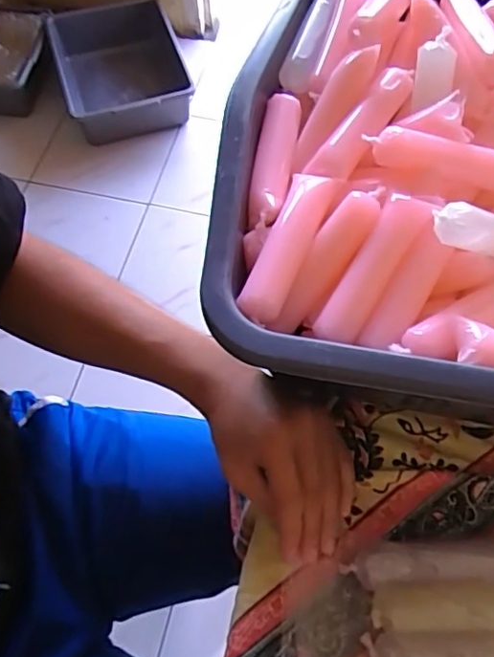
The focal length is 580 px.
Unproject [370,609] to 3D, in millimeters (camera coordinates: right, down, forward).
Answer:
(81, 185, 383)

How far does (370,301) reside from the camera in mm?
346

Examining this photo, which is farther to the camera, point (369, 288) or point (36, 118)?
point (36, 118)

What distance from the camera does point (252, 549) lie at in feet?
1.327

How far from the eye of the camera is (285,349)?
310 mm

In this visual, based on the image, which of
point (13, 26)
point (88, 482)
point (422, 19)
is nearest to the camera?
point (422, 19)

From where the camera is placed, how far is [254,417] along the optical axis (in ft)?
1.249

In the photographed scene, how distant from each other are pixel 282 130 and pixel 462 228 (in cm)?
15.1

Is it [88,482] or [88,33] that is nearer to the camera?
[88,482]

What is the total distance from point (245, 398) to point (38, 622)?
0.803ft

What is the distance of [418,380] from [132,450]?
319 mm

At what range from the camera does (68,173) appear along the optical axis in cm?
151.0

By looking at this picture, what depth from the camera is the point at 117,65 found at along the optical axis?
5.307 feet

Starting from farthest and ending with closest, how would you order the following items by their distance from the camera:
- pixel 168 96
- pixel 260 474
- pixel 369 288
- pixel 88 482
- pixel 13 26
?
pixel 13 26 > pixel 168 96 > pixel 88 482 > pixel 260 474 > pixel 369 288

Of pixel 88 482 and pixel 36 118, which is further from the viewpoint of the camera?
pixel 36 118

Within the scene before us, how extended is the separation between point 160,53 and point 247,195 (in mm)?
1428

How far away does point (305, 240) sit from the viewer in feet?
1.194

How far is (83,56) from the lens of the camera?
5.349 ft

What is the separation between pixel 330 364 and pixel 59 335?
258mm

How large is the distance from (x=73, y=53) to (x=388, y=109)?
4.980 feet

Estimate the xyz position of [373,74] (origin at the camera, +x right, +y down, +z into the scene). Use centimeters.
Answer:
(9.0, -18.1, 40.2)

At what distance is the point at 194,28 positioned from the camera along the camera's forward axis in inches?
66.49

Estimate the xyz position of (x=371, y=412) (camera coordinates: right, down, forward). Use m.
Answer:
(0.096, 0.065, 0.443)
